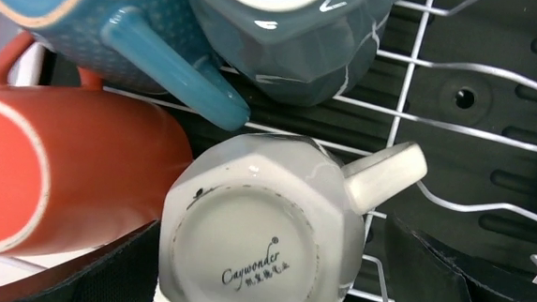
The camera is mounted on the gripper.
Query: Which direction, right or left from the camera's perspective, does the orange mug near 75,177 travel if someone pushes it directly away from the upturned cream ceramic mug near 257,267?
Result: left
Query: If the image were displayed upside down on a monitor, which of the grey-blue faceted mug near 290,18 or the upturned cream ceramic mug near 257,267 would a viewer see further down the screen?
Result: the grey-blue faceted mug
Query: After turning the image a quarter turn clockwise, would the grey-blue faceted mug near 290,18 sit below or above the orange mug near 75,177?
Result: below
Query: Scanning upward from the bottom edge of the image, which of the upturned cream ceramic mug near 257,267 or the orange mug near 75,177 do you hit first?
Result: the upturned cream ceramic mug
